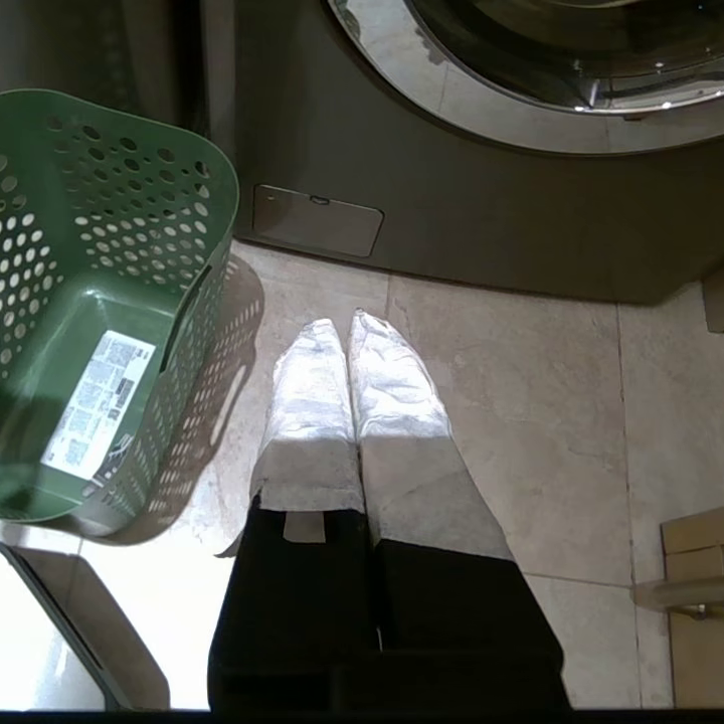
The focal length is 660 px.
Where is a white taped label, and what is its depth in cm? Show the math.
Location: (79, 443)
Opposite edges: (66, 471), (133, 337)
Span in the image = √((133 - 66)² + (471 - 337)²) = 150 px
True span ≈ 19.2 cm
Distance = focal length × true span / span in the image = 660 × 19.2 / 150 = 84.5 cm
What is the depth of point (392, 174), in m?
0.745
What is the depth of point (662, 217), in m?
0.736
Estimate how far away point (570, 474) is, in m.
0.850
